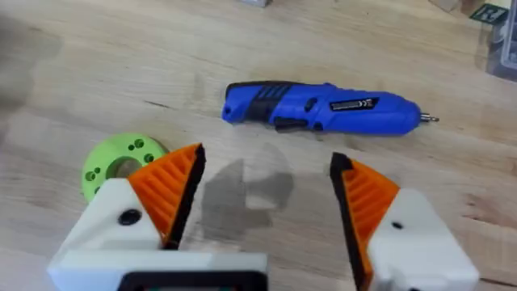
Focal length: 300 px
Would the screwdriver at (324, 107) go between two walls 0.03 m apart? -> No
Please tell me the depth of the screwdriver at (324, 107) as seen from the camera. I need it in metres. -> Around 0.291 m
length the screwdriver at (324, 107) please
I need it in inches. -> Around 7.9 in
